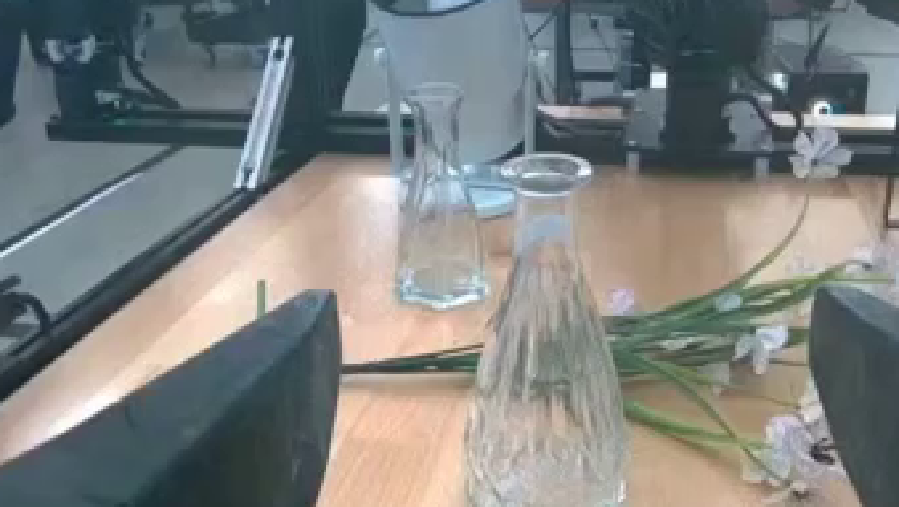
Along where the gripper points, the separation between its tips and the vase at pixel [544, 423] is 0.17 m.
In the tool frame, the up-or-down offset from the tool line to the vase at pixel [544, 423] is 0.14 m down.
